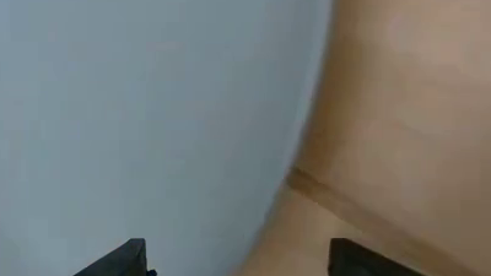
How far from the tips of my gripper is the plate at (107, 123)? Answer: Around 8.2cm, I'd say.
